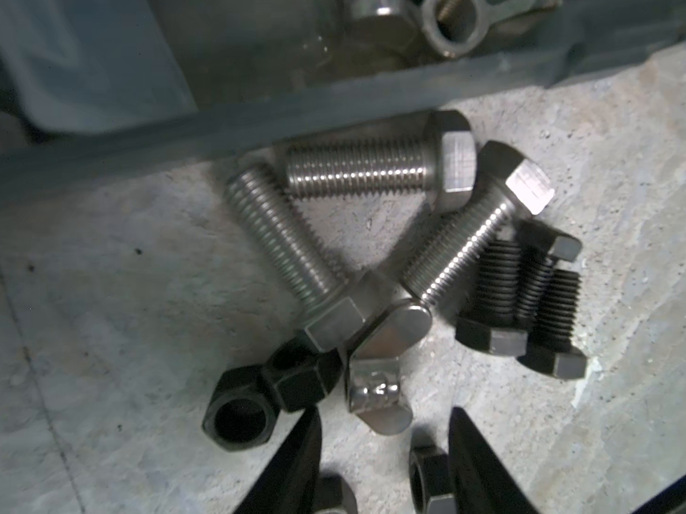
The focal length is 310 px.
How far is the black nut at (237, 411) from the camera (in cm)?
9.0
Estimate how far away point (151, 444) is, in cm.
10.2
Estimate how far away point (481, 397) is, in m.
0.125
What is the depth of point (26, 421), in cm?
9.4
